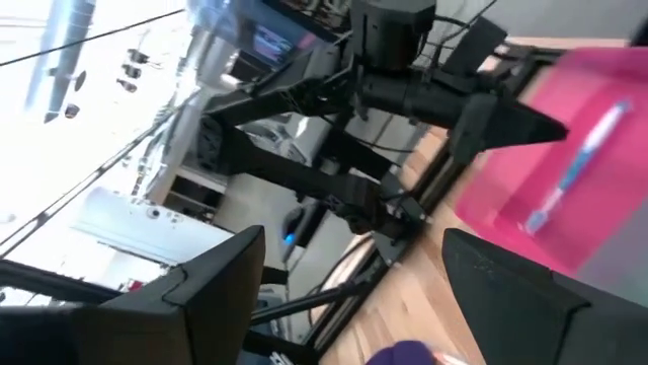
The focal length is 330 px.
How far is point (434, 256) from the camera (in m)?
0.557
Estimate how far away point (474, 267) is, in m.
0.087
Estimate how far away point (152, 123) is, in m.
3.877
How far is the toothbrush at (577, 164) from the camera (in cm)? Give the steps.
Real span ≈ 19.0 cm
Edge pixels: (527, 231), (625, 100)
Span in the image = √((625 - 527)² + (231 - 100)²) = 164 px
Depth = focal length · real span / span in the image = 330 · 19.0 / 164 = 38.2 cm
